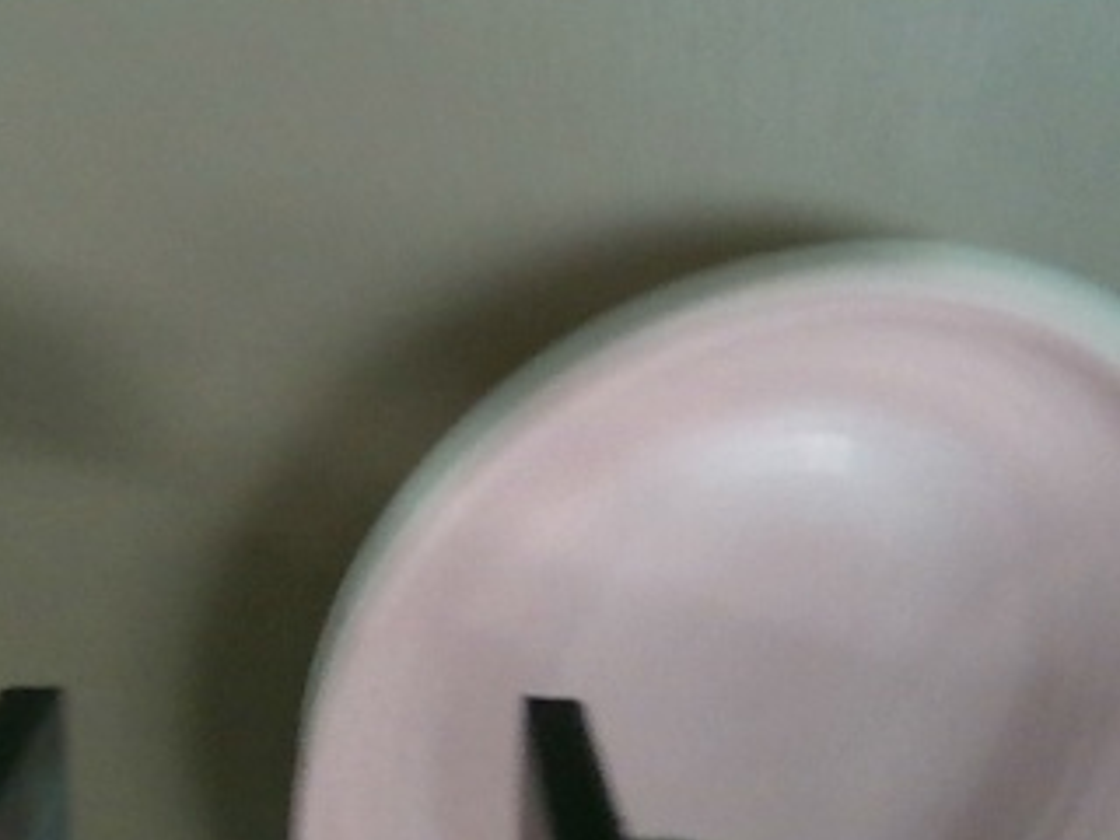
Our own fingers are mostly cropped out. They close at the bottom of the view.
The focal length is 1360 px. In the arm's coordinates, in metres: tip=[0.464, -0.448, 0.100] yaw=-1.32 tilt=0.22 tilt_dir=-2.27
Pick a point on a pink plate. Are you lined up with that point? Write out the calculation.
Pink plate: pixel (890, 544)
Going straight down, the gripper lands at: (254, 497)
Offset right in the picture ≈ 0.118 m
Offset up in the picture ≈ -0.011 m
Picture right, in the arm's axes = (cos(yaw), sin(yaw)) = (cos(-1.32), sin(-1.32)) = (0.248, -0.969)
Picture up, in the arm's axes = (-sin(yaw), cos(yaw)) = (0.969, 0.248)
Move = offset right × picture right + offset up × picture up = 0.118 × (0.248, -0.969) + (-0.011) × (0.969, 0.248) = (0.019, -0.117) m
Target = tip + move = (0.464, -0.448) + (0.019, -0.117) = (0.483, -0.565) m
Distance to move = √(0.019² + (-0.117)²) = 0.119 m
Lined up (within 0.02 m)? 0.119 ≥ 0.02, so no
